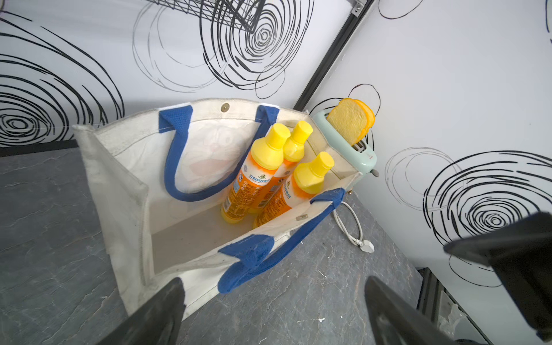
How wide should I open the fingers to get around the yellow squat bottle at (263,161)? 5.0 cm.
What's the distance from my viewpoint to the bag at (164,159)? 24.0 cm.
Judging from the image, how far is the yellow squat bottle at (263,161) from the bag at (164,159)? 13.0 cm.
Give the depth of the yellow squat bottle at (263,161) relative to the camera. 28.8 cm.
